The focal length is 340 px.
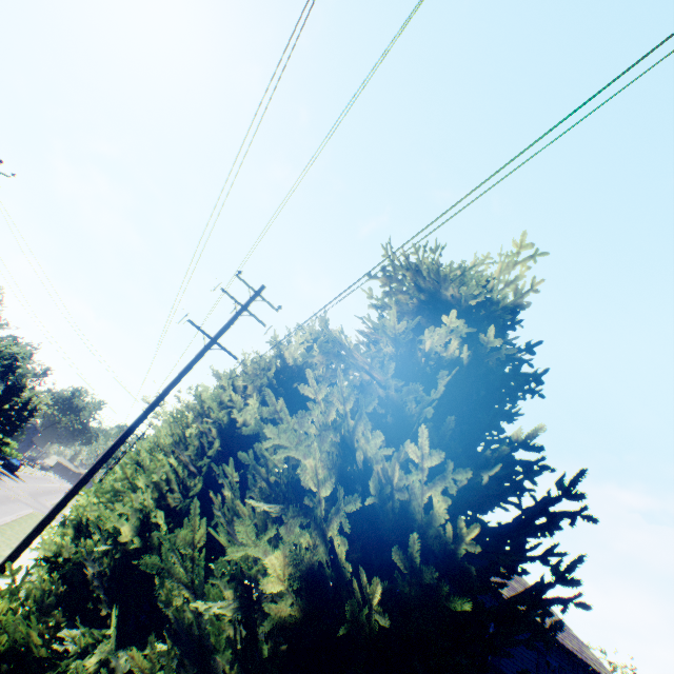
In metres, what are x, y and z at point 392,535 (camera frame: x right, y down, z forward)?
(0.37, 1.35, 2.29)

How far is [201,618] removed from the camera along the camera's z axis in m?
2.46

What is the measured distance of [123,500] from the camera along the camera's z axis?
6.74 meters

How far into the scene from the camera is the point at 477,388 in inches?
134

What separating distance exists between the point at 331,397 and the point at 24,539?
359 inches

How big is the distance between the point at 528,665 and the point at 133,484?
19.4m

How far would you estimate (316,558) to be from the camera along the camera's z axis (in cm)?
212

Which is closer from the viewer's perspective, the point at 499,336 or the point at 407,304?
the point at 499,336

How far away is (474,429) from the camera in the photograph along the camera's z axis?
337 centimetres

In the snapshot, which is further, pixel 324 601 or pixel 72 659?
pixel 72 659

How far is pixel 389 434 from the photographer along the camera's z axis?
317 centimetres

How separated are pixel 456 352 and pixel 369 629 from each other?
257 cm

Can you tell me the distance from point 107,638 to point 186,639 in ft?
14.4

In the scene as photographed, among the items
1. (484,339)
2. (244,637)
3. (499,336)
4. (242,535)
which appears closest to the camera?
(242,535)

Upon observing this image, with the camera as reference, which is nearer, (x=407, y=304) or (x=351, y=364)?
(x=351, y=364)

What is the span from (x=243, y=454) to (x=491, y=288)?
357cm

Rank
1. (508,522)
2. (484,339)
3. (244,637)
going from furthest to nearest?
(484,339) → (508,522) → (244,637)

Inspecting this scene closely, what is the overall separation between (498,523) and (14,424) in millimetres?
76991

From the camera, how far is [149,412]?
30.8ft

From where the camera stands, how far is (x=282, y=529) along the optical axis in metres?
2.06

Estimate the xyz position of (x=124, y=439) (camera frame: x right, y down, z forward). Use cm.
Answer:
(-560, 271, 889)

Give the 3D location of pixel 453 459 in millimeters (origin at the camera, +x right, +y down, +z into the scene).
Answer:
(1158, 1221, 3354)

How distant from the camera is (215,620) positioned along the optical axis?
2.74 m
